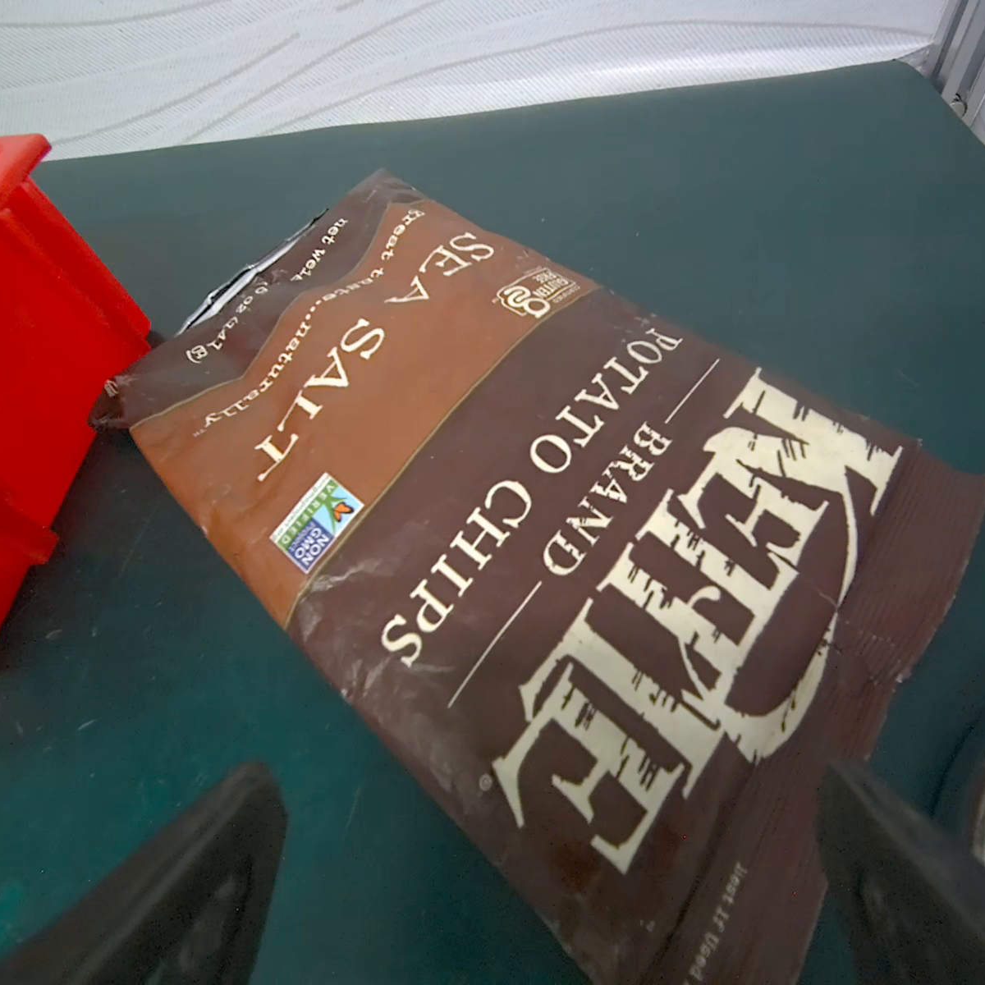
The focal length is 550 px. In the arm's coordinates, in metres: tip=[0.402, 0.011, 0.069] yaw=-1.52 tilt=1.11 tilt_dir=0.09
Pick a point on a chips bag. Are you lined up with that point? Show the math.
Chips bag: pixel (548, 776)
Where the gripper would land if lowered vertically: (559, 833)
Gap right in the picture ≈ -0.003 m
Gap up in the picture ≈ 0.011 m
Picture right, in the arm's axes = (cos(yaw), sin(yaw)) = (cos(-1.52), sin(-1.52)) = (0.051, -0.999)
Picture up, in the arm's axes = (-sin(yaw), cos(yaw)) = (0.999, 0.051)
Move = gap right · picture right + gap up · picture up = -0.003 · (0.051, -0.999) + 0.011 · (0.999, 0.051) = (0.011, 0.004) m
Target = tip + move = (0.402, 0.011) + (0.011, 0.004) = (0.413, 0.015) m
Length of the move = √(0.011² + 0.004²) = 0.012 m
Lined up (within 0.02 m)? 0.012 < 0.02, so yes
